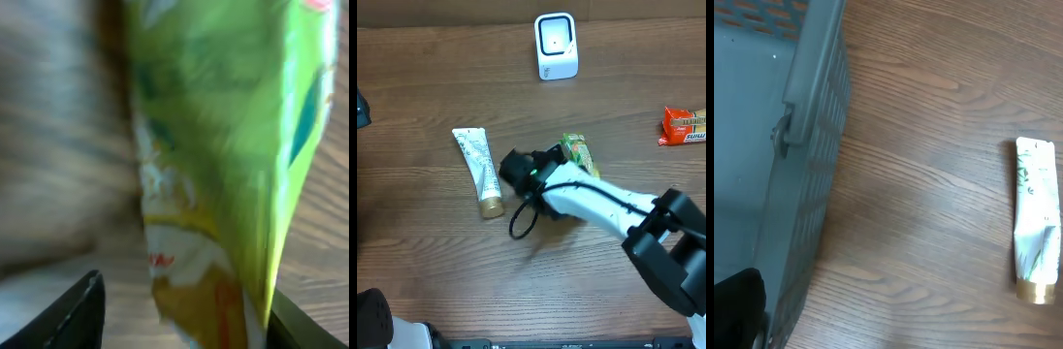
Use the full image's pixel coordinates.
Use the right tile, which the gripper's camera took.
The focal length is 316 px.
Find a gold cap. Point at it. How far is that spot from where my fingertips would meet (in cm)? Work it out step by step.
Where the fingertips would meet: at (921, 286), depth ≈ 9.5 cm
Gold cap: at (1036, 292), depth ≈ 39.1 cm
Forward = object depth - fingertip depth = 39.1 - 9.5 = 29.6 cm
Right of the fingertips ≈ 14.0 cm
Down from the fingertips ≈ 11.2 cm
Distance = √(forward² + right² + down²) = √(29.6² + 14.0² + 11.2²) = 34.6 cm
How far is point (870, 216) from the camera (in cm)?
42.6
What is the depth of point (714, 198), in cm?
40.0
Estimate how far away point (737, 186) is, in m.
0.402
